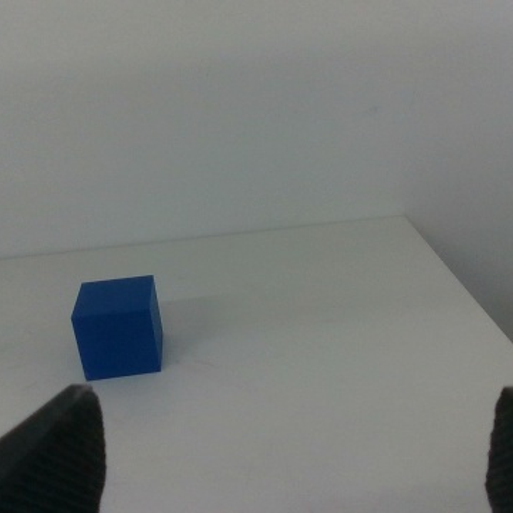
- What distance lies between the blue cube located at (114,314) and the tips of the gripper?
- 325 millimetres.
